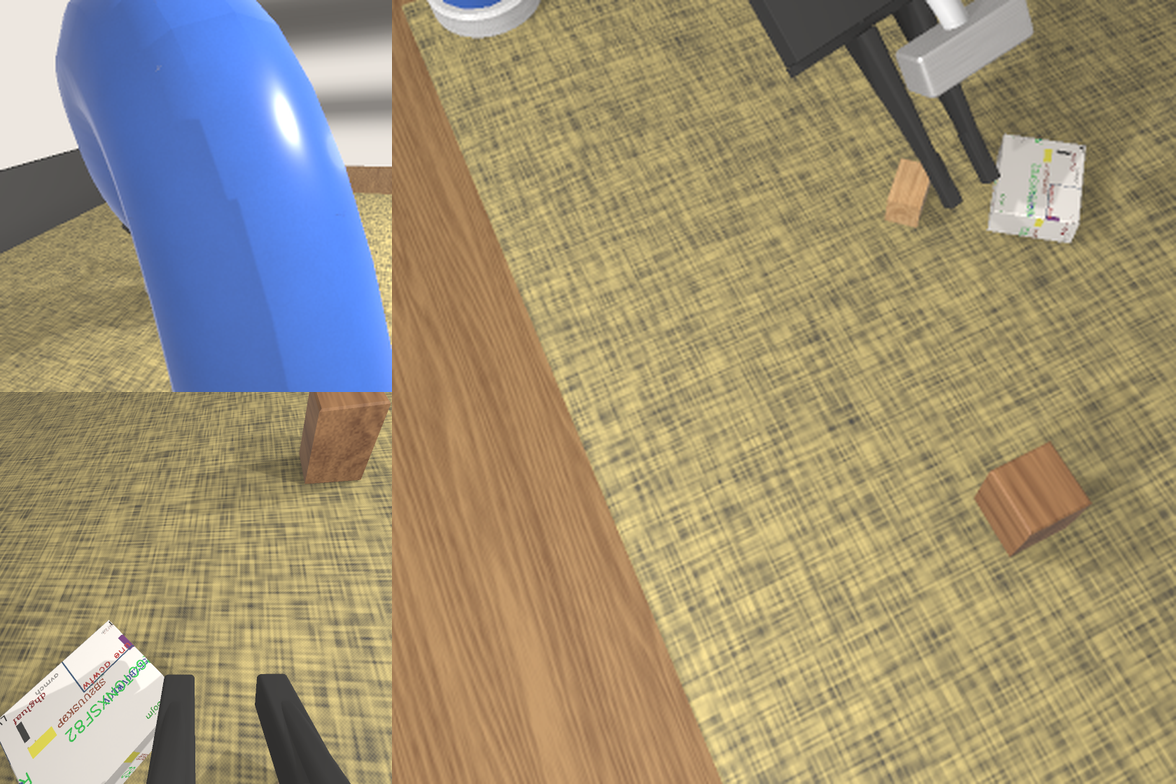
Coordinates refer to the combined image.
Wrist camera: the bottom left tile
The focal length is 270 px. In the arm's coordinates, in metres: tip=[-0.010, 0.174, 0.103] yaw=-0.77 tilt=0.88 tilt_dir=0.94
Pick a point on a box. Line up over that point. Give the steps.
Box: at (86, 716)
Where the gripper would land, going straight down: (232, 715)
Gap right in the image ≈ -0.062 m
Gap up in the image ≈ -0.003 m
Image right, in the arm's axes = (cos(yaw), sin(yaw)) = (cos(-0.77), sin(-0.77)) = (0.718, -0.696)
Image up, in the arm's axes = (-sin(yaw), cos(yaw)) = (0.696, 0.718)
Move = gap right × image right + gap up × image up = -0.062 × (0.718, -0.696) + (-0.003) × (0.696, 0.718) = (-0.047, 0.041) m
Target = tip + move = (-0.010, 0.174) + (-0.047, 0.041) = (-0.057, 0.215) m
Distance to move = √((-0.047)² + 0.041²) = 0.062 m
Lined up before the move (within 0.02 m)? 0.062 ≥ 0.02, so no
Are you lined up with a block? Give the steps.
Block: at (340, 434)
Where the gripper would land, going straight down: (232, 715)
Gap right in the image ≈ 0.083 m
Gap up in the image ≈ 0.156 m
Image right, in the arm's axes = (cos(yaw), sin(yaw)) = (cos(-0.77), sin(-0.77)) = (0.718, -0.696)
Image up, in the arm's axes = (-sin(yaw), cos(yaw)) = (0.696, 0.718)
Move = gap right × image right + gap up × image up = 0.083 × (0.718, -0.696) + 0.156 × (0.696, 0.718) = (0.168, 0.054) m
Target = tip + move = (-0.010, 0.174) + (0.168, 0.054) = (0.158, 0.228) m
Distance to move = √(0.168² + 0.054²) = 0.176 m
Lined up (within 0.02 m)? 0.176 ≥ 0.02, so no
